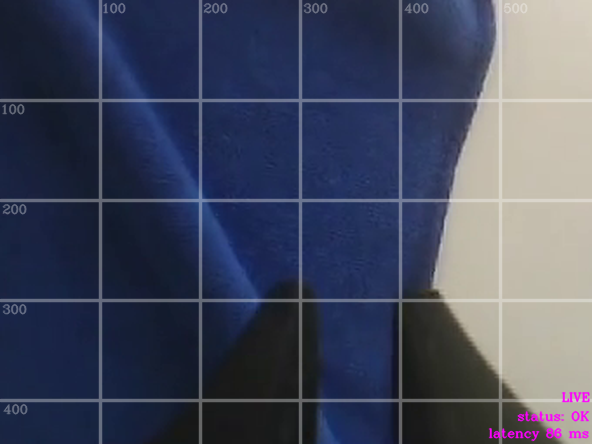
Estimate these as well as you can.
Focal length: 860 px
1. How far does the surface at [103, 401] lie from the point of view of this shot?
23.1 centimetres
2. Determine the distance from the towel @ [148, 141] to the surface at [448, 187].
8.6 centimetres
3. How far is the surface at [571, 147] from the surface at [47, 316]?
15.6 centimetres
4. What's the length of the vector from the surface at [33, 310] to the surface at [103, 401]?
2.9 centimetres
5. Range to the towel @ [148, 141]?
23.1 centimetres
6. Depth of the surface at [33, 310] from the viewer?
23.0 centimetres
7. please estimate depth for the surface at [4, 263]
22.9 centimetres
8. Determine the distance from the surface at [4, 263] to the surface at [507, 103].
14.7 centimetres
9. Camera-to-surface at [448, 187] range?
24.8 centimetres
